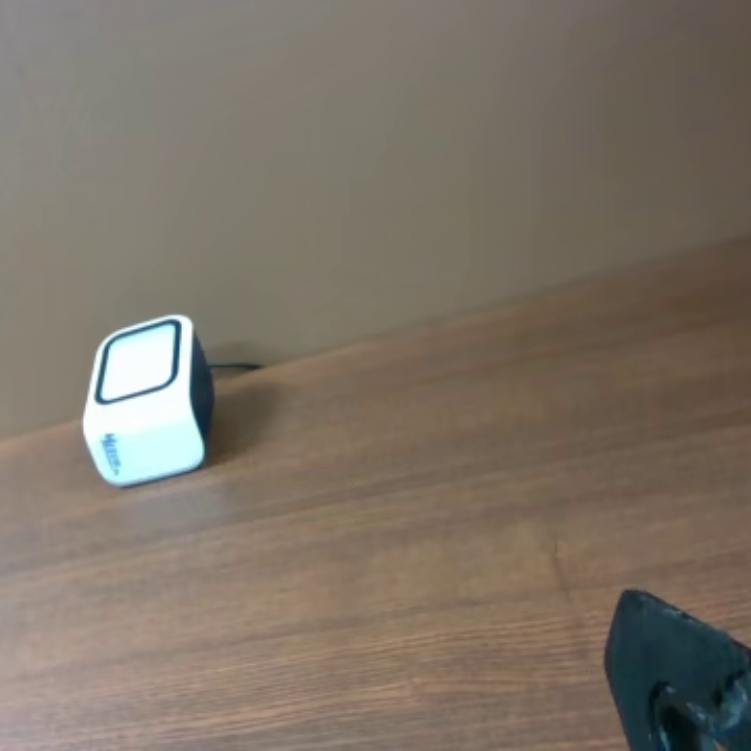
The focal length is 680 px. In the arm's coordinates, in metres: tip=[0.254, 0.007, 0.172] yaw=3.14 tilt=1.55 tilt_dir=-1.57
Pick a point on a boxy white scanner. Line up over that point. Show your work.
Boxy white scanner: pixel (147, 397)
Spot straight below the gripper: below the picture
Error right in the picture: about -0.149 m
Error up in the picture: about 0.380 m
Picture right, in the arm's axes = (cos(yaw), sin(yaw)) = (cos(3.14), sin(3.14)) = (-1.000, 0.002)
Picture up, in the arm's axes = (-sin(yaw), cos(yaw)) = (-0.002, -1.000)
Move = error right * picture right + error up * picture up = -0.149 * (-1.000, 0.002) + 0.380 * (-0.002, -1.000) = (0.148, -0.380) m
Goal = tip + move = (0.254, 0.007) + (0.148, -0.380) = (0.402, -0.373) m
Distance to move = sqrt(0.148^2 + (-0.380)^2) = 0.408 m
Already lined up (within 0.02 m)? 0.408 >= 0.02, so no
